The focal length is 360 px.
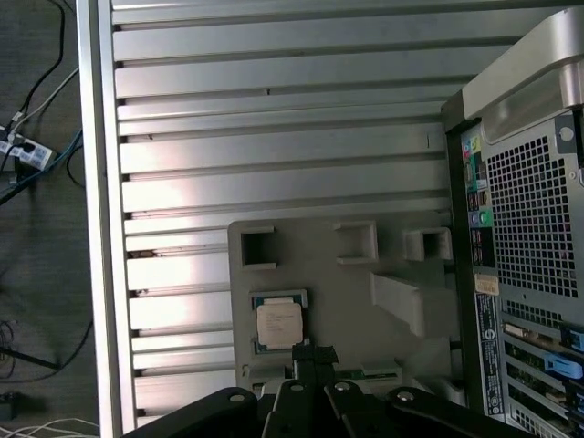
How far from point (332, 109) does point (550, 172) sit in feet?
0.676

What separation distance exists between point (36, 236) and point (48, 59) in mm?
591

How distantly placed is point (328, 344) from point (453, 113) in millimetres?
255

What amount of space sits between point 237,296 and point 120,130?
20.9 cm

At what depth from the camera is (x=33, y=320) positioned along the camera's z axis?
3.792 ft

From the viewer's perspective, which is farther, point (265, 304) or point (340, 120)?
point (340, 120)

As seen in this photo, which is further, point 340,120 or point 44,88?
point 44,88

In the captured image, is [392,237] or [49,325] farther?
[49,325]

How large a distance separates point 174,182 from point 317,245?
0.521ft

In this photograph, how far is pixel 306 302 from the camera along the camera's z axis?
349 millimetres

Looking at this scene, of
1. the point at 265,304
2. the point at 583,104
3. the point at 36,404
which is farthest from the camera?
the point at 36,404

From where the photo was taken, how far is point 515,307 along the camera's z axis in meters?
0.299

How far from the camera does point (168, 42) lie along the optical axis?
0.375m

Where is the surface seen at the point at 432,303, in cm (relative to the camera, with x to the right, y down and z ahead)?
(8.8, 5.0, 22.6)

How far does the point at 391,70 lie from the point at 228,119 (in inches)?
7.04

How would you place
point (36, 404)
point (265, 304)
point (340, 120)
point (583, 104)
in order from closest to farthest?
point (583, 104) < point (265, 304) < point (340, 120) < point (36, 404)

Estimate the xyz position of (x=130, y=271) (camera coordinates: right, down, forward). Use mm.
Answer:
(-164, 49, 364)

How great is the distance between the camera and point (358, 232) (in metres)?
0.365

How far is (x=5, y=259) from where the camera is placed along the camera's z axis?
1.161 metres

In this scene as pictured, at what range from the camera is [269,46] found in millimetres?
377

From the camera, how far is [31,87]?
3.887 feet

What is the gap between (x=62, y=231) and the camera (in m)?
1.167

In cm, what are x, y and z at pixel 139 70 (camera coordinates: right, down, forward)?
(-15.9, -15.9, 37.2)
